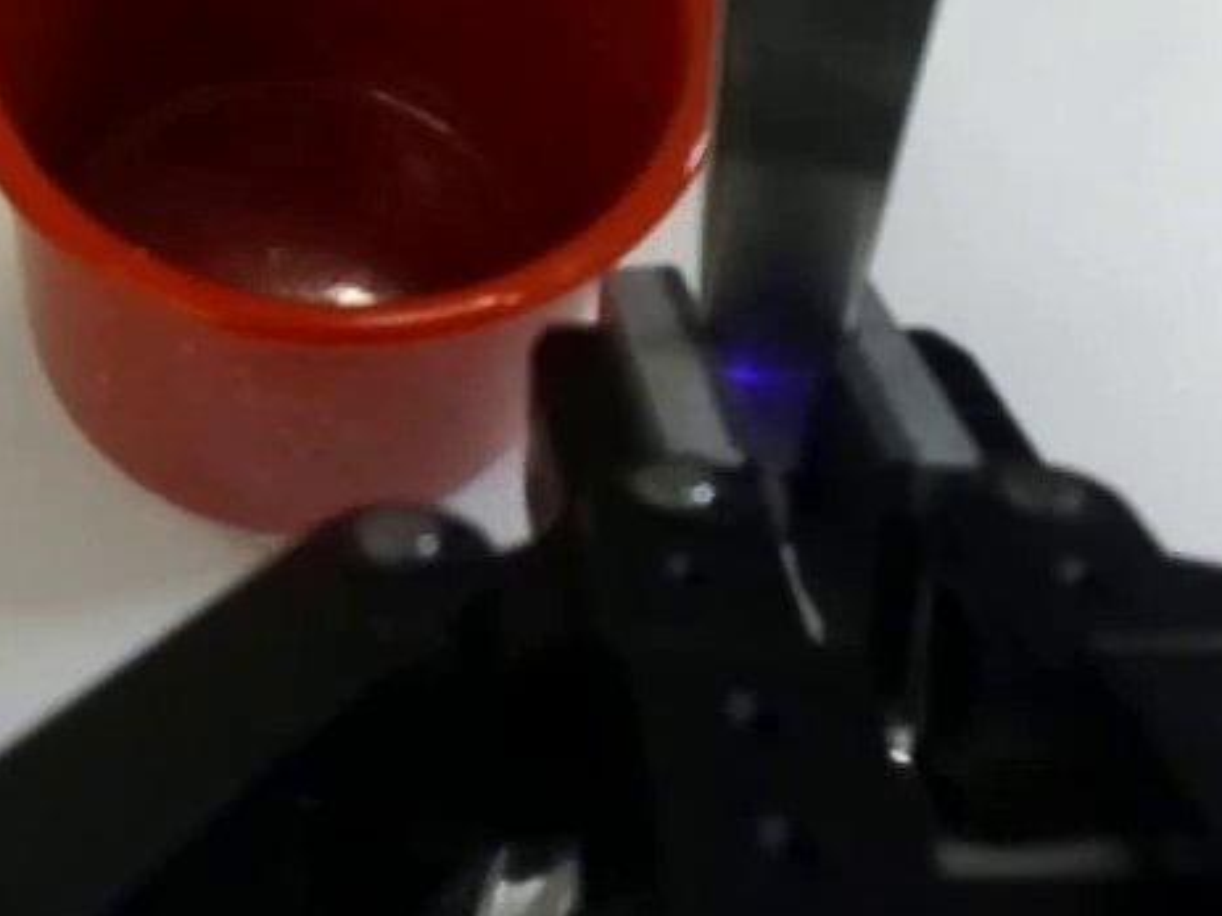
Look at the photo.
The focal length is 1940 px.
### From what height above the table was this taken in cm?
26.4

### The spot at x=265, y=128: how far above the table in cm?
0.0

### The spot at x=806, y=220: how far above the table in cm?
13.6

